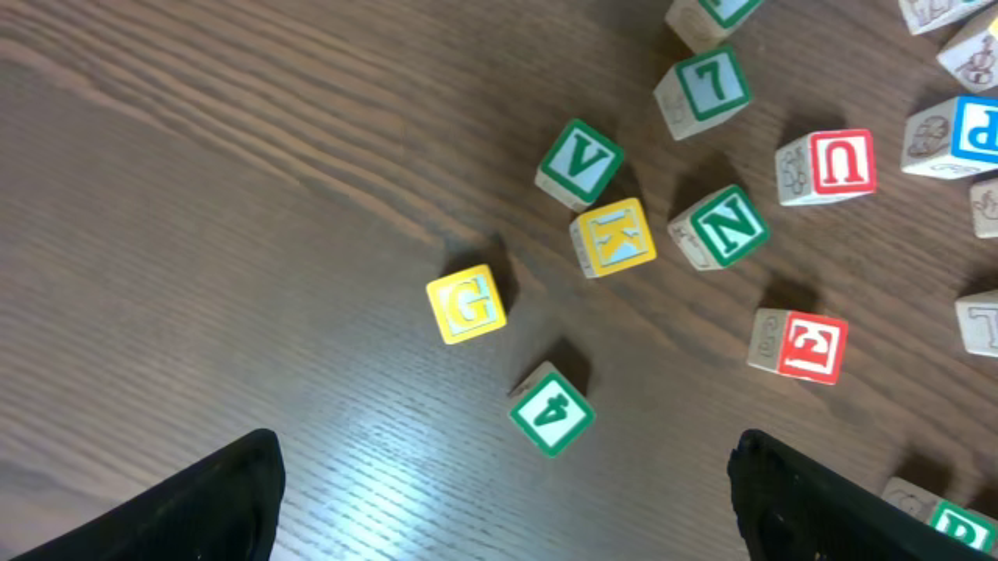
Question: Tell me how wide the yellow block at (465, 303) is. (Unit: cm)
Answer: My estimate is 3 cm.

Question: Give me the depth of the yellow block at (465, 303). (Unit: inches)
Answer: I'd say 9 in.

